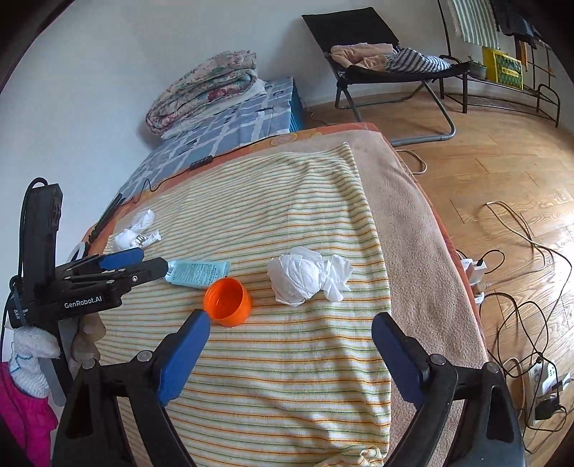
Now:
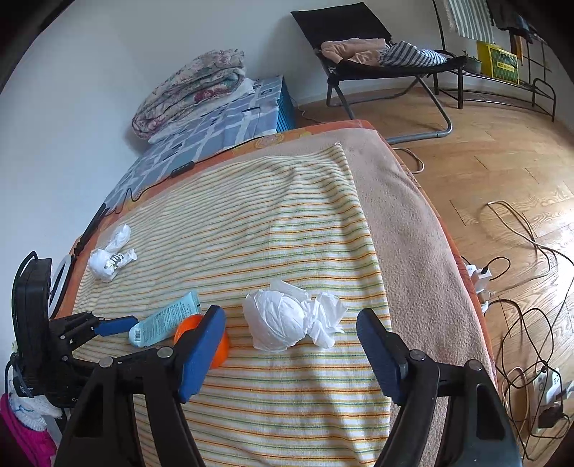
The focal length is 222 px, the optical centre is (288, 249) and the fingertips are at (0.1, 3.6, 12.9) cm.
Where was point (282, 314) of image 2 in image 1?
[302, 269]
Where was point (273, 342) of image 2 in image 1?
[294, 293]
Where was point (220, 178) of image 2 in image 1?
[241, 170]
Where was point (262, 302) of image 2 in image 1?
[285, 261]
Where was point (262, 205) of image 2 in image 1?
[281, 192]
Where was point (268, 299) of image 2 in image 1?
[290, 258]
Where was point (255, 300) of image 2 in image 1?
[280, 260]
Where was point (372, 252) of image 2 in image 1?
[373, 229]
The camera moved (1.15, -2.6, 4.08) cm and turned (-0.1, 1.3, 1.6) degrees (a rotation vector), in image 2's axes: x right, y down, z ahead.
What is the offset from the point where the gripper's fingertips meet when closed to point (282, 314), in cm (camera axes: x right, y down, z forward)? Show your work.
Match in image 1: (302, 269)
Lens distortion: small
Without the rotation = (302, 269) rotated by (0.1, -1.3, -1.6) degrees = (297, 268)
Disparity in y = 268 - 314 = -46 px
Pixels from centre = 268 - 249 = 19 px
Depth = (focal length * move down - pixels from centre * move ahead) / disparity = (222 * (-2.6) - 19 * 4.08) / (-46) = (-577.2 - 77.52) / (-46) = -654.72 / (-46) = 14.2 cm
Right of the camera = (x - centre x) * depth / focal length = (282 - 288) * 14.2 / 222 = -0.4 cm
Down from the camera = (y - centre y) * depth / focal length = (314 - 249) * 14.2 / 222 = 4.2 cm
From the fingertips = (right, down, depth) - fingertips = (-0.4, 4.2, 14.2) - (0.1, 3.6, 12.9) = (-0.5, 0.6, 1.3) cm
Between the fingers? maybe
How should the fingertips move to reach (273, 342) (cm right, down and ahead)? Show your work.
Match in image 1: (294, 293)
Lens distortion: too large to triangulate
Depth ~ 14.0 cm
Right of the camera ~ -1.0 cm
Down from the camera ~ 6.2 cm
From the fingertips = (right, down, depth) - fingertips = (-1.0, 6.2, 14.0) - (0.1, 3.6, 12.9) = (-1.1, 2.6, 1.1) cm
Between the fingers? no
